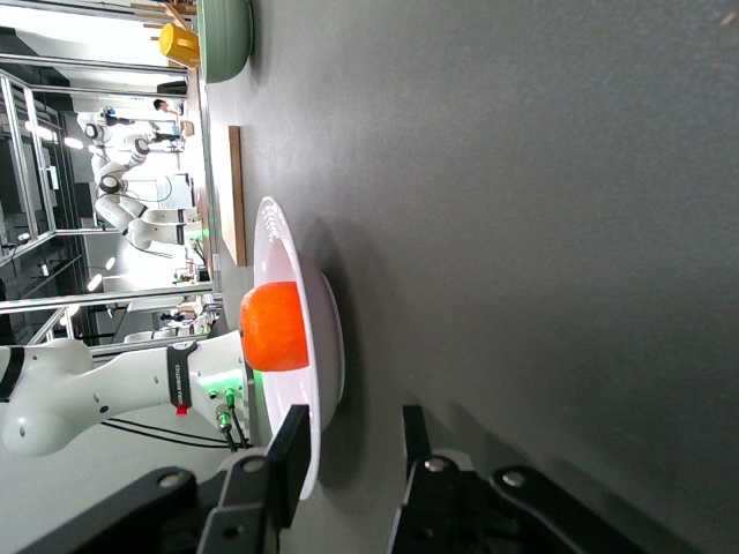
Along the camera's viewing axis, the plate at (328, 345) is 27 cm out.
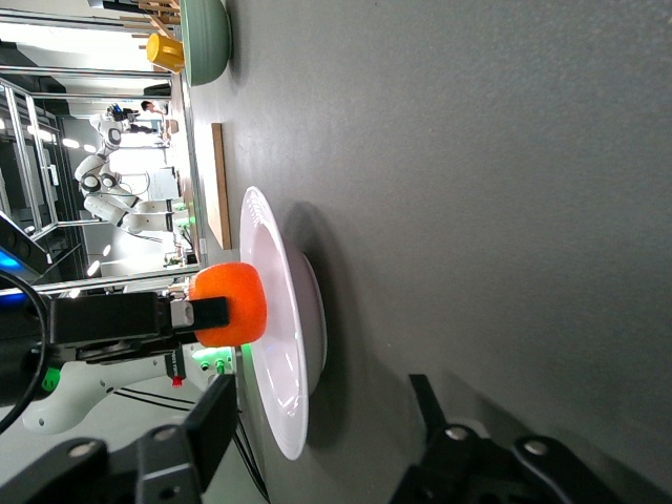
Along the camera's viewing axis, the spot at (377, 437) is 24 cm out.
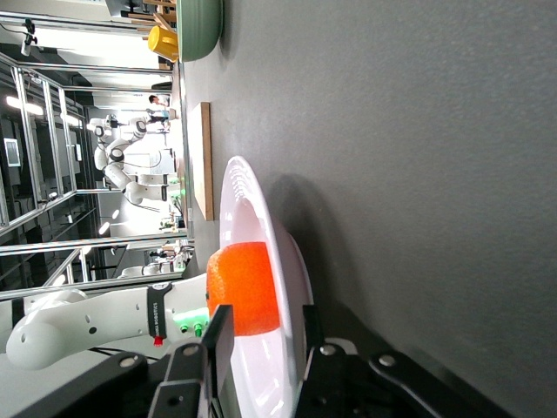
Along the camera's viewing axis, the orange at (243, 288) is 21 cm out.
